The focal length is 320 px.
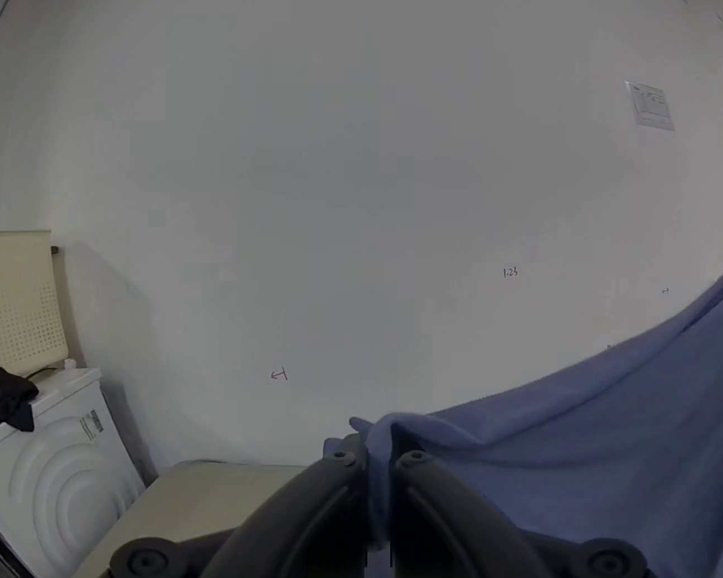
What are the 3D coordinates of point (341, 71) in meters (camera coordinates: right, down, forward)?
(-0.059, -0.573, 0.709)

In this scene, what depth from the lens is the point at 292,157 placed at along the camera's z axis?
2.446 feet

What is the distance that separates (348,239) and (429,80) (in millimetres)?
475

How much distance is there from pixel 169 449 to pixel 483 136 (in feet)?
4.54

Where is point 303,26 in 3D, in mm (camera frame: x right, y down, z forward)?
(-177, -752, 694)

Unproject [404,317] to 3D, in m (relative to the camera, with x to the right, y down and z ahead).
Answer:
(0.107, 0.071, 0.777)

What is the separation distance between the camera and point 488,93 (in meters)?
0.69

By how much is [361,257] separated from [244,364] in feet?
1.43

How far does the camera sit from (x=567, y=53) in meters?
0.65

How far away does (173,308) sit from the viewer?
2.684ft

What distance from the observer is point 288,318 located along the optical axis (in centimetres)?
79.7

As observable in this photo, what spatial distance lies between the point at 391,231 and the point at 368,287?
5.78 inches

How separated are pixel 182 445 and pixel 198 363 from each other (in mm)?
342

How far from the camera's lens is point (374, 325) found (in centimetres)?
78.4

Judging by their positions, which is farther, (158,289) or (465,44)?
(158,289)

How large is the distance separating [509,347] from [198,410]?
93.7 cm

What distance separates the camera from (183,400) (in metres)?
0.86

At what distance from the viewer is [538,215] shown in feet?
2.38

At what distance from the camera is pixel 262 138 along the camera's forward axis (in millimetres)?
744

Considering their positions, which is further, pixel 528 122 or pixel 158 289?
pixel 158 289
